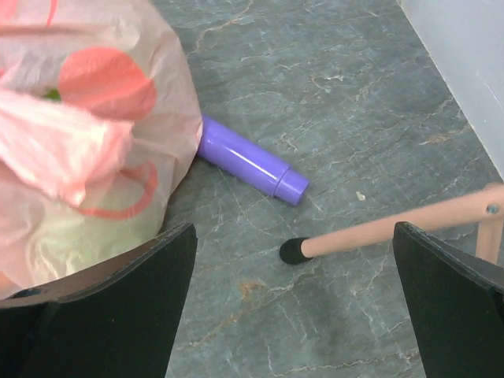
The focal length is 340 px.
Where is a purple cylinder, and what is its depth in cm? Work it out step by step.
Location: (226, 150)
Opposite edges: (203, 135), (302, 194)
Size in the image = sqrt((302 - 203)^2 + (194 - 135)^2) = 115 px
Real size ≈ 9.4 cm
Distance from the camera = focal length * real size / size in the image = 340 * 9.4 / 115 = 27.8 cm
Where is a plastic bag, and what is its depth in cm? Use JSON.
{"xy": [72, 177], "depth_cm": 14.2}
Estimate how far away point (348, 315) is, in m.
0.251
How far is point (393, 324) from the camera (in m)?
0.251
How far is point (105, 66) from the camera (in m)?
0.207
